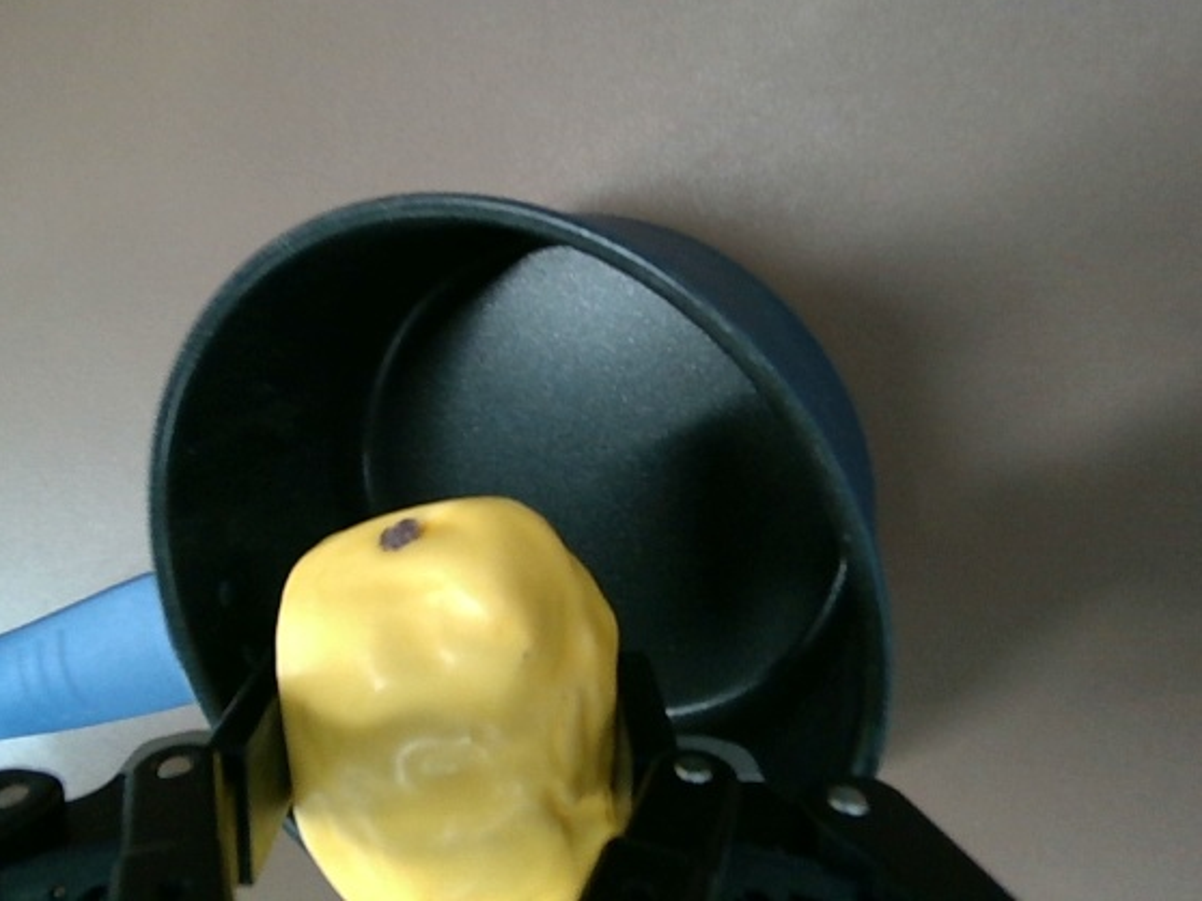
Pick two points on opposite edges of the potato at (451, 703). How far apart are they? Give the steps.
Real size ≈ 5.4 cm
Endpoints: (280, 715), (616, 693)
Size in pixels = √((616 - 280)² + (715 - 693)²) = 337 px
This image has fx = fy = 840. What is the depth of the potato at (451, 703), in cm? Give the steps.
Depth = focal length × real size / size in pixels = 840 × 5.4 / 337 = 13.5 cm
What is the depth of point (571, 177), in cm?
23.5
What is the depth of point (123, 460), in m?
0.345
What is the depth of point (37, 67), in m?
0.323
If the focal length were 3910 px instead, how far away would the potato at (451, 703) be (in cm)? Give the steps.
Depth = focal length × real size / size in pixels = 3910 × 5.4 / 337 = 62.7 cm
